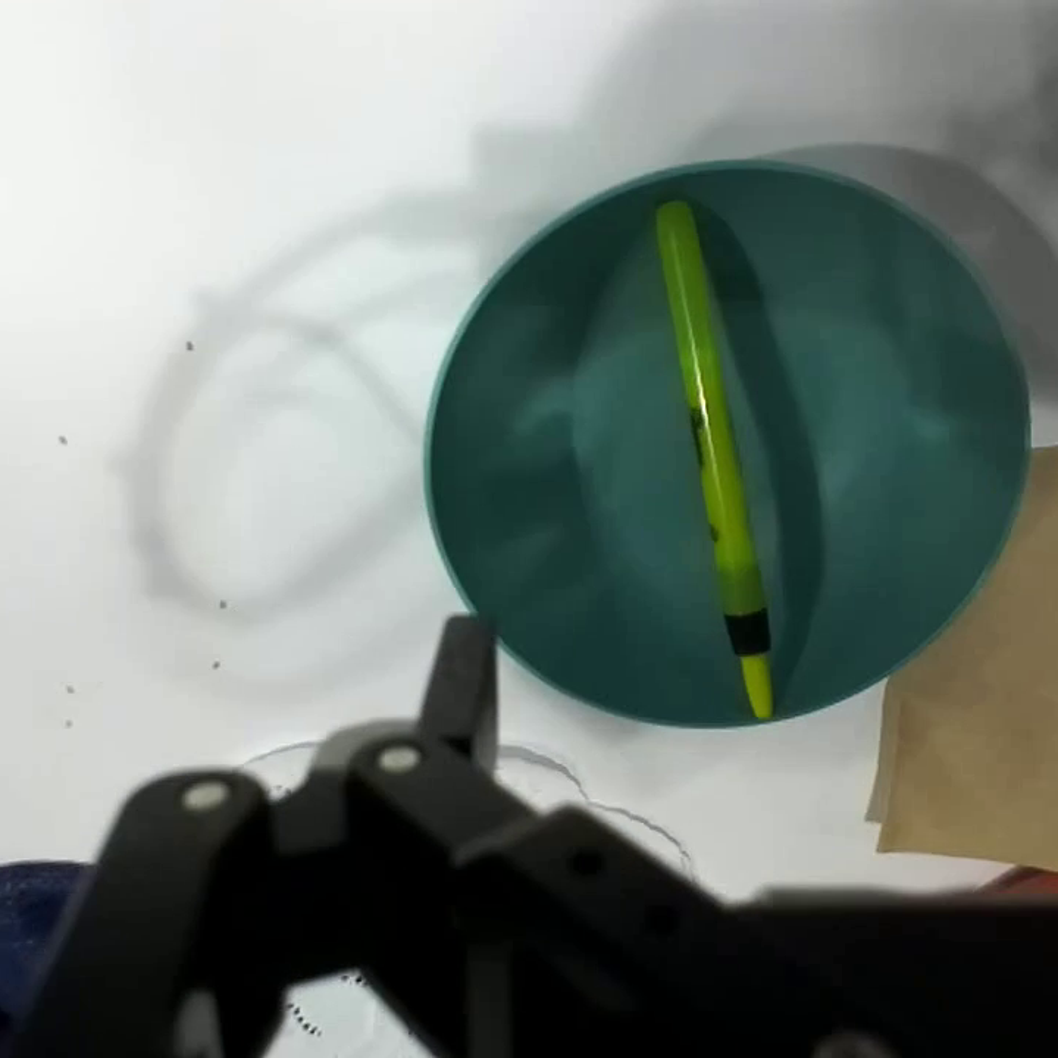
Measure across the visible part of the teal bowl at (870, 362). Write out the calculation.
Actual size ≈ 17.5 cm
Opposite edges: (454, 580), (993, 311)
Apparent size = √((993 − 454)² + (580 − 311)²) = 602 px
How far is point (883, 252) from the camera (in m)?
0.313
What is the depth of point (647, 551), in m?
0.383
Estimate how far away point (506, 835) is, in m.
0.096
